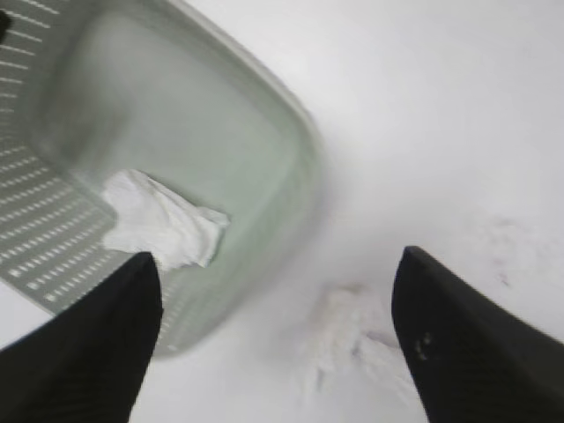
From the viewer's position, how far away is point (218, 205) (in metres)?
0.30

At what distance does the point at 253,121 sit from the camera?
283mm

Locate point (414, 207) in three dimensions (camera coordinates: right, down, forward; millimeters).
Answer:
(85, 8, 281)

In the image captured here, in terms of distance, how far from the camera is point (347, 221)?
0.946 feet

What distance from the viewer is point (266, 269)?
0.30 meters

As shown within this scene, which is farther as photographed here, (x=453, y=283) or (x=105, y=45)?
(x=105, y=45)

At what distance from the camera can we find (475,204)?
277mm

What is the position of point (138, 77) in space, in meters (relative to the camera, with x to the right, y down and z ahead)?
(-0.097, -0.079, 0.291)

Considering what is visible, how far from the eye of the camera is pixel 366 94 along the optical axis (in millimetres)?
274

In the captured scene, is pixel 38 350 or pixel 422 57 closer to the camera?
pixel 38 350

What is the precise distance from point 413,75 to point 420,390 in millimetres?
209

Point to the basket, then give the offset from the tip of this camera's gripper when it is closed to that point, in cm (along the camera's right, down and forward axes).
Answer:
(291, 150), offset (0.6, -5.5, 16.2)

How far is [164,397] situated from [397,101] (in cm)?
27.1

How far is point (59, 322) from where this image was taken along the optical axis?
0.274 feet

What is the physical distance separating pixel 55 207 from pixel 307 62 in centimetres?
19.5

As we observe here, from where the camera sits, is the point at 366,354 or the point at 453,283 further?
the point at 366,354

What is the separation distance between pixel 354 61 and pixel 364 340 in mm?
187

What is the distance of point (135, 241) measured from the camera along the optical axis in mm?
301
